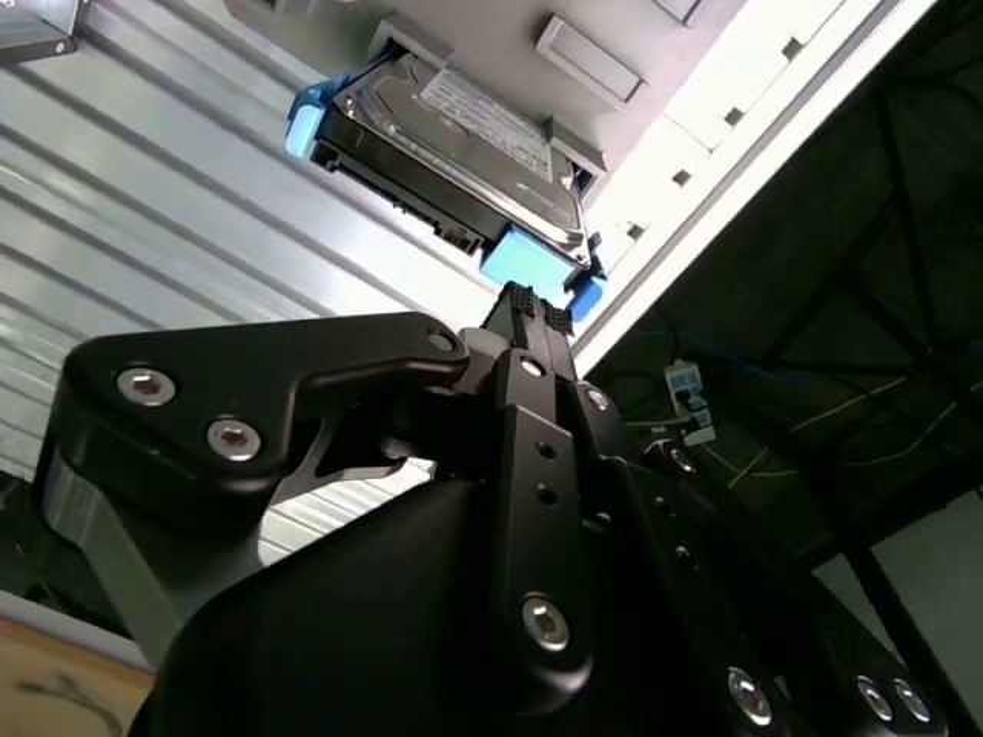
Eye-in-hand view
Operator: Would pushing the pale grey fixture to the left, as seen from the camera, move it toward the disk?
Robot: yes
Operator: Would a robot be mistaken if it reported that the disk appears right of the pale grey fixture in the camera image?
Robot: yes
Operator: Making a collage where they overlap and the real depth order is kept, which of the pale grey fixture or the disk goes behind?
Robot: the pale grey fixture
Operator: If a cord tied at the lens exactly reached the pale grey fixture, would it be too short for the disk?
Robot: no
